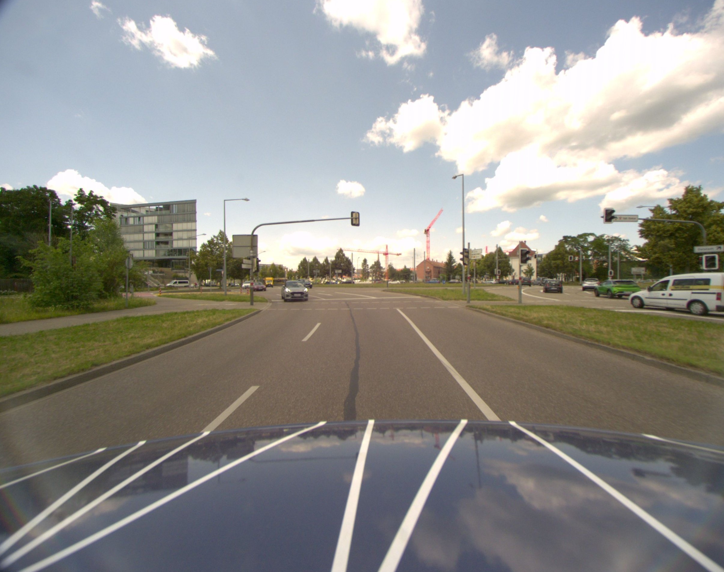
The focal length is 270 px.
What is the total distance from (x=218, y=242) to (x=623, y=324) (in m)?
69.7

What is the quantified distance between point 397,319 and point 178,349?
7.26 m

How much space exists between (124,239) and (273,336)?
66.0 ft

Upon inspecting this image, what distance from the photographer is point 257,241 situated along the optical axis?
726 inches

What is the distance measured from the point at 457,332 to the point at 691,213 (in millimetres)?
32168

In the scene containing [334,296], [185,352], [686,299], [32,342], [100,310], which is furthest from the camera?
[334,296]

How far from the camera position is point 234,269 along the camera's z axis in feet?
211

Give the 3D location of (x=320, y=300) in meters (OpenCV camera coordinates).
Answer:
(-3.26, 1.16, 22.00)

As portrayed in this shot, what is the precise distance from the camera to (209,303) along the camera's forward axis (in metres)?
20.3

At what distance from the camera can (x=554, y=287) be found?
90.5 ft

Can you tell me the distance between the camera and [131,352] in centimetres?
638

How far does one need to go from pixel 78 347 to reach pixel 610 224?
2556cm

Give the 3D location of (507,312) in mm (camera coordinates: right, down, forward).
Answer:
(5943, 1069, 11008)

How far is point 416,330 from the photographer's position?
866cm

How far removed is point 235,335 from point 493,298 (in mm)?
16816

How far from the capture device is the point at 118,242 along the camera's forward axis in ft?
69.3

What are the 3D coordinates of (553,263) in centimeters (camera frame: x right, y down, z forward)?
(4840, -573, 6726)

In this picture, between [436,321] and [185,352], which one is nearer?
[185,352]

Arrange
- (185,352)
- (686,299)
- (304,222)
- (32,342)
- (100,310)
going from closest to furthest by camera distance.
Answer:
1. (185,352)
2. (32,342)
3. (686,299)
4. (100,310)
5. (304,222)

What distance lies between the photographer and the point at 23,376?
505 cm

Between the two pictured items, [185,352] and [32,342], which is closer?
[185,352]

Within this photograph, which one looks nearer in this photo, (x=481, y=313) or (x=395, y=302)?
(x=481, y=313)

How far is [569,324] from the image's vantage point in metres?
8.33
